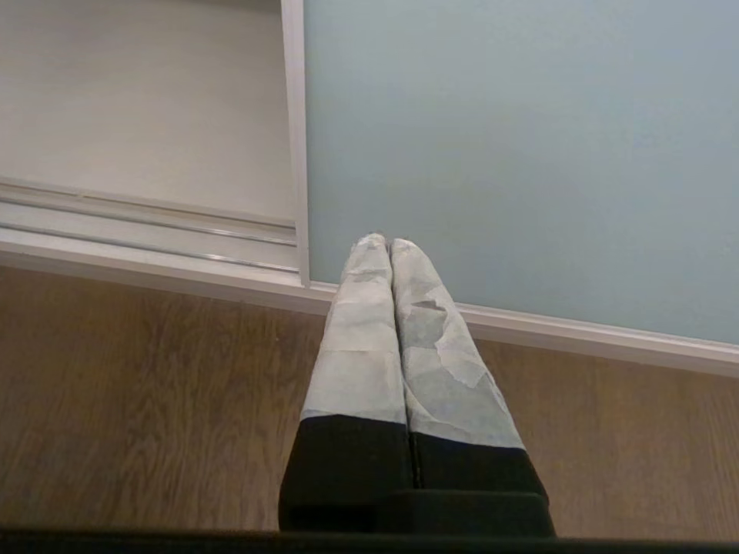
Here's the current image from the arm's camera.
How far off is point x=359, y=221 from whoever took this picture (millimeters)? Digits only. 525
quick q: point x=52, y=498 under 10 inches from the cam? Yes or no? no
